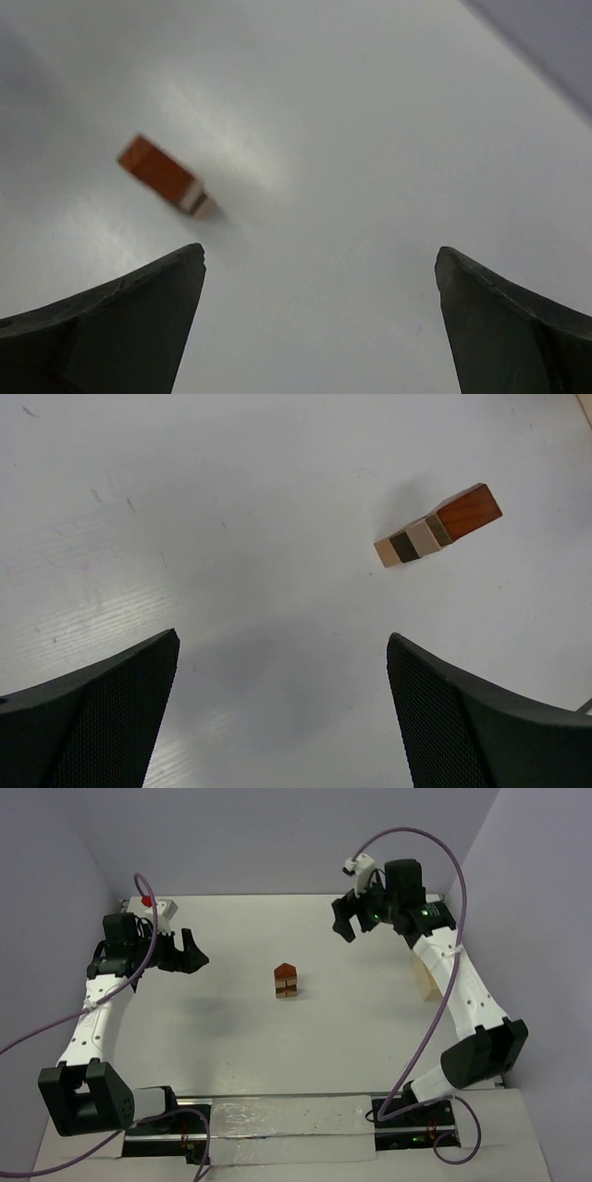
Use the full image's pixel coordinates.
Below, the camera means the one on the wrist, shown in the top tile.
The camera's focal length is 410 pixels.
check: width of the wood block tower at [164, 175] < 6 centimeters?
Yes
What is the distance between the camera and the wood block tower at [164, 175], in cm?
Roughly 32.8 centimeters
